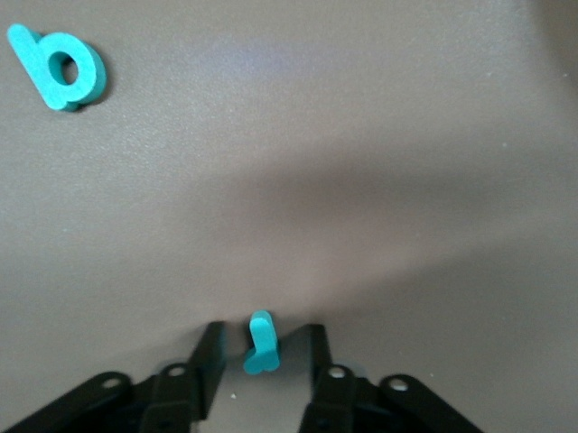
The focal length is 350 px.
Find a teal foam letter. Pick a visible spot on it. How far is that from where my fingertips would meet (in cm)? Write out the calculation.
Where the fingertips would meet: at (268, 345), depth: about 16.4 cm
Teal foam letter: at (41, 54), depth: about 12.6 cm
Ahead = object depth - fingertip depth = 12.6 - 16.4 = -3.8 cm
Right of the fingertips: about -8.1 cm
Down from the fingertips: about -12.0 cm
Distance = sqrt(ahead^2 + right^2 + down^2) = sqrt((-3.8)^2 + (-8.1)^2 + (-12.0)^2) = 15.0 cm
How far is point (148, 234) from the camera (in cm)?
14.7
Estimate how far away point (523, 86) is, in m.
0.135
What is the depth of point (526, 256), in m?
0.148
